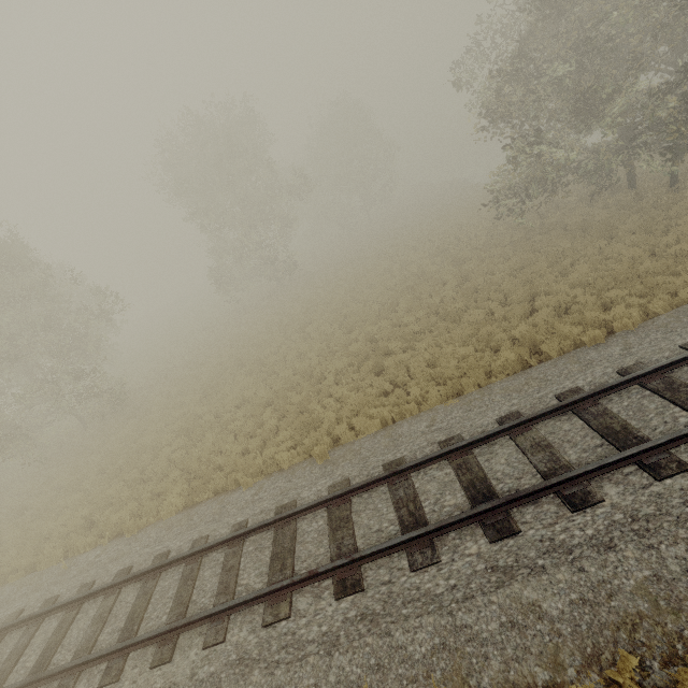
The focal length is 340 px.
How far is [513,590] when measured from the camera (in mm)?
5090

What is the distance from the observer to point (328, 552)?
22.0ft

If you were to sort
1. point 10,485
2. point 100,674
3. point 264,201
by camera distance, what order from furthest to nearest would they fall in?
1. point 264,201
2. point 10,485
3. point 100,674

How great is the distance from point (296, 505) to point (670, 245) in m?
14.9

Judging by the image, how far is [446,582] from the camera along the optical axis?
17.9 feet

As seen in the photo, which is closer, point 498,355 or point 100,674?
point 100,674

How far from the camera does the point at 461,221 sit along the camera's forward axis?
25234 mm

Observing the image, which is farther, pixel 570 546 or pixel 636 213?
pixel 636 213

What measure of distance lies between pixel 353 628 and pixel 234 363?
53.4 feet

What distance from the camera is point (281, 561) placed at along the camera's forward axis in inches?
271

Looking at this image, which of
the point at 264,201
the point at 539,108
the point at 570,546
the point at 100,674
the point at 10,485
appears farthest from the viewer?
the point at 264,201

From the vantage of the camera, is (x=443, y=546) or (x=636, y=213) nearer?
(x=443, y=546)

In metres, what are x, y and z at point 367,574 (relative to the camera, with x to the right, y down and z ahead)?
(0.40, 4.03, 6.02)

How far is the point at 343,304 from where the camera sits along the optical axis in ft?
66.0

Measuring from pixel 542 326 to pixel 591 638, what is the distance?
7.86m

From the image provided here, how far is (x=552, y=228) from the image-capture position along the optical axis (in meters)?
17.4

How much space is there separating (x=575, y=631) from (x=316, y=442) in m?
7.18

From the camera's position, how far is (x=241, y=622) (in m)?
6.20

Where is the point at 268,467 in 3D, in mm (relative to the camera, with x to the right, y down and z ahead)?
(-2379, 3863, 10797)

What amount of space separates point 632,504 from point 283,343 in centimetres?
1593

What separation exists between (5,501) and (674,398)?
24.4m

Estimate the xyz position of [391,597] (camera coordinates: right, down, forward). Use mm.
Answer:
(774, 4097, 5566)

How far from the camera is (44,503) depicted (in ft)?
46.1
